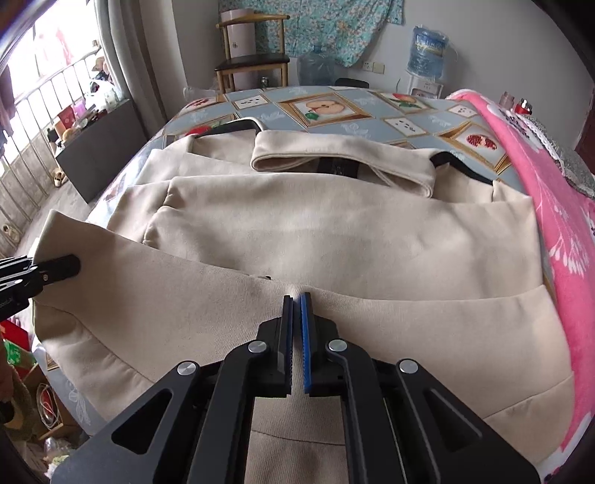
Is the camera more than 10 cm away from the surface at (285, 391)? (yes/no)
No

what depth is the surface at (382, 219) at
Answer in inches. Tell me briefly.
The camera is separated from the surface at (382, 219) by 7.4 in.

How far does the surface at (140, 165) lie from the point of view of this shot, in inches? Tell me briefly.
Looking through the camera, the surface at (140, 165) is about 11.0 in away.

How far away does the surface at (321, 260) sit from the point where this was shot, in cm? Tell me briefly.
In camera coordinates, the surface at (321, 260) has a depth of 16.7 cm.

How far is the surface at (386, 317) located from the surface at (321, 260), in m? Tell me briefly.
The surface at (321, 260) lies at a distance from the surface at (386, 317) of about 0.064 m.

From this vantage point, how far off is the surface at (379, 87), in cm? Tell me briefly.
Measured from the camera, the surface at (379, 87) is 140.5 cm away.

